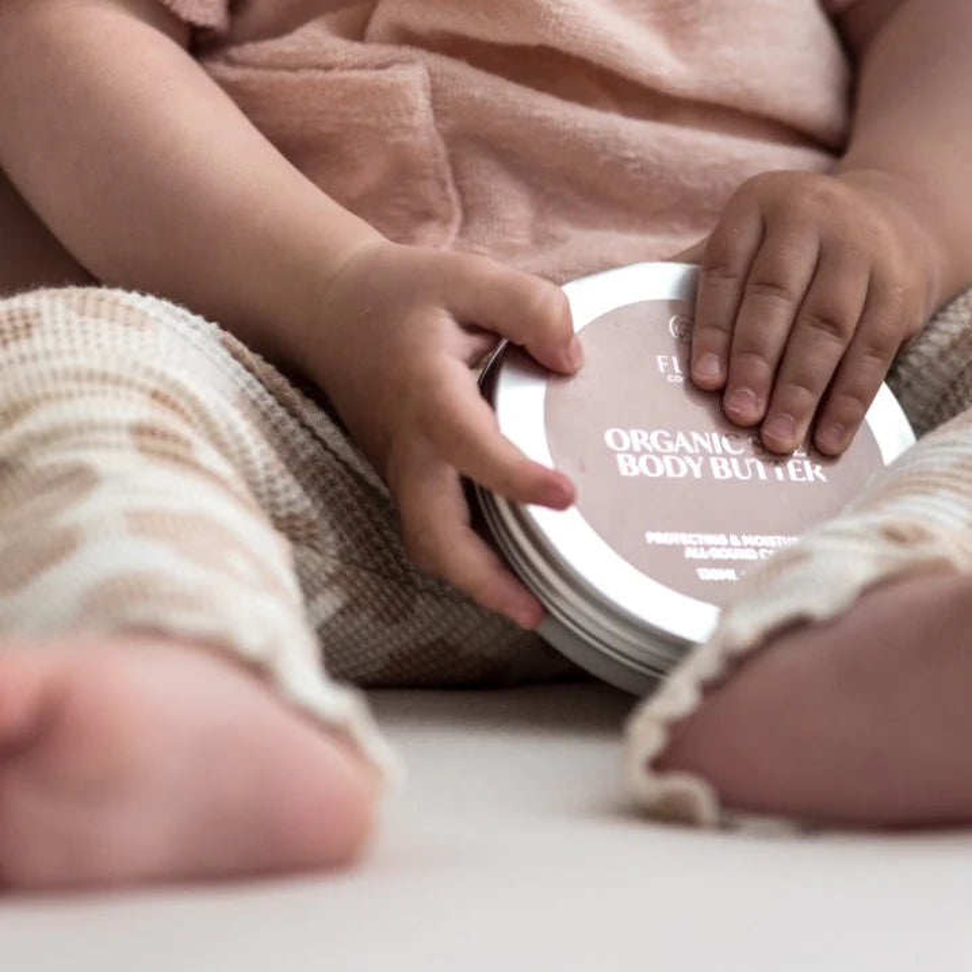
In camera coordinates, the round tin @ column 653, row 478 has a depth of 49.4 centimetres.
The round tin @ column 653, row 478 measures 8.6 centimetres across.
